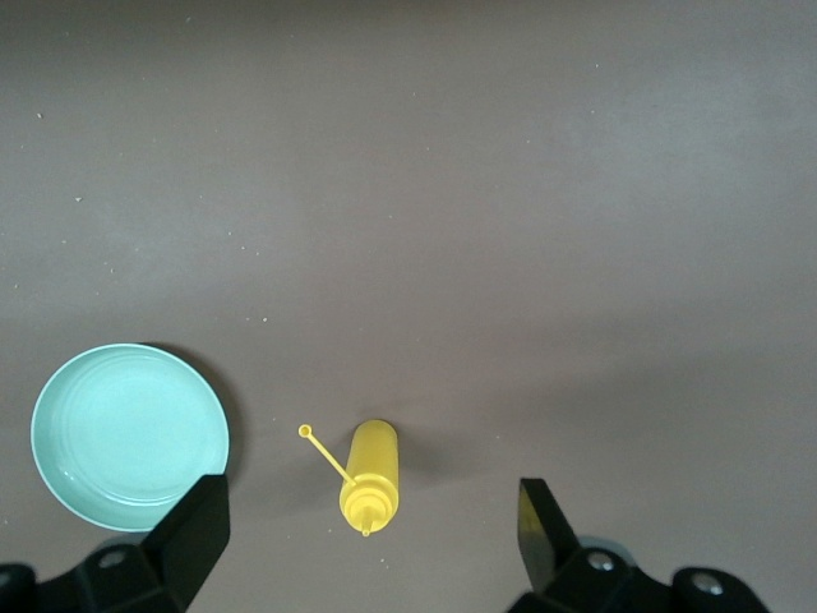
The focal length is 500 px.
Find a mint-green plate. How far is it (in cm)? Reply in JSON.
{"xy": [129, 424], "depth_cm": 52.0}
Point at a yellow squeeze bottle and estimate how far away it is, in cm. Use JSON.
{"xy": [370, 494], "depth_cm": 38.7}
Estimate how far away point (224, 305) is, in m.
0.516
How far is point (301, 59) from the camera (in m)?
0.493
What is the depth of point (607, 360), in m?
0.532
